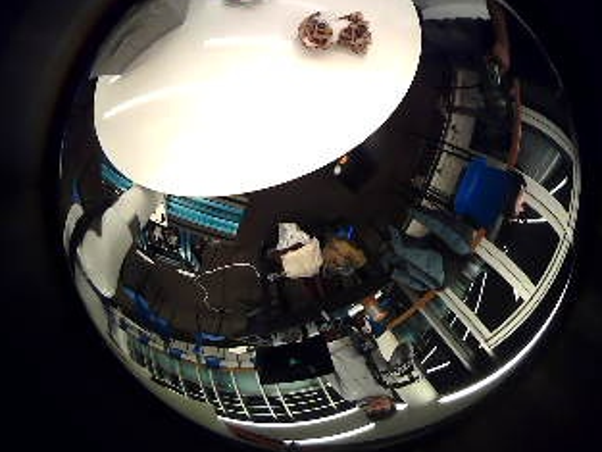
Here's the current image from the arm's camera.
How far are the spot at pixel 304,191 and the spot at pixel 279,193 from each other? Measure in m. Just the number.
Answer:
0.204
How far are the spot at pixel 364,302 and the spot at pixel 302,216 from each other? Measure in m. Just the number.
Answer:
0.832
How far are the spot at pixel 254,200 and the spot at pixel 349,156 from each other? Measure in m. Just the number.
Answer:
0.797
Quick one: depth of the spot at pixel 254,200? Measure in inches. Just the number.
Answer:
43.2
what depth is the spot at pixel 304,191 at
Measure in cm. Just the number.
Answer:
115.5
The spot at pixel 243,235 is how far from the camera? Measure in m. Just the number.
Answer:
1.274
